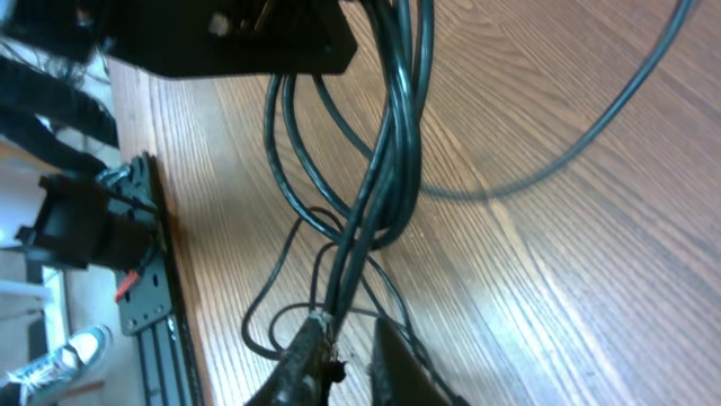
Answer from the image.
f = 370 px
Guess how far the point at column 34, row 307 is from the lens. Give it in cm. Answer: 154.5 cm
Which has more distance from the camera: the point at column 563, row 50 or the point at column 212, row 93? Answer: The point at column 212, row 93
Can you measure the point at column 124, row 108 to the point at column 32, row 300? Give it in cm. Answer: 147.9 cm
is the point at column 124, row 108 closer than 100 cm to the camera
(yes/no) Answer: Yes
What's the depth to the point at column 158, row 54? Give it in cm. Answer: 9.5 cm
Where along the depth axis is the point at column 72, row 315, counting from the camera? Give it in cm. Answer: 147.9 cm
Please estimate how far the point at column 72, row 315 lies from the point at column 34, row 307. Give it in cm. Answer: 22.5 cm
The point at column 32, row 300: more than 300 cm from the lens or not? (yes/no) Answer: No
